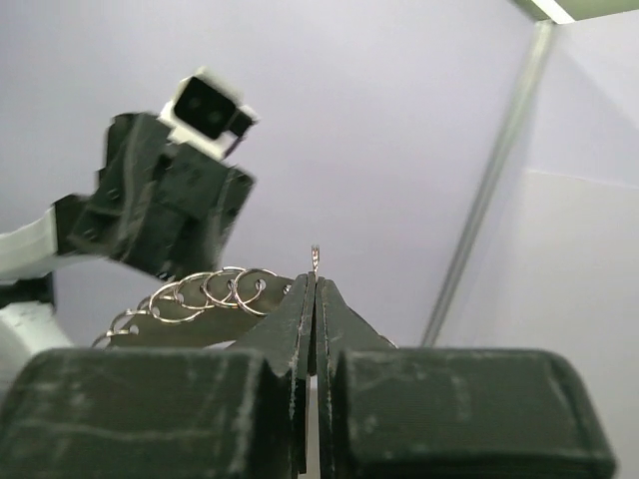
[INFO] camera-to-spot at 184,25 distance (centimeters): 60.5
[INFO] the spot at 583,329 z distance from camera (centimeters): 73.9
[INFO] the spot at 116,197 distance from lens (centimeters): 25.5
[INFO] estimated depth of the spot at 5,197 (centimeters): 57.1
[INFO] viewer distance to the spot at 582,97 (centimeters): 82.0
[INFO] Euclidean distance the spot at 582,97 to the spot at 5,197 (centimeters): 107.8
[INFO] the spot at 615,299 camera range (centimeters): 70.3
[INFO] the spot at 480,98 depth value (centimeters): 87.9
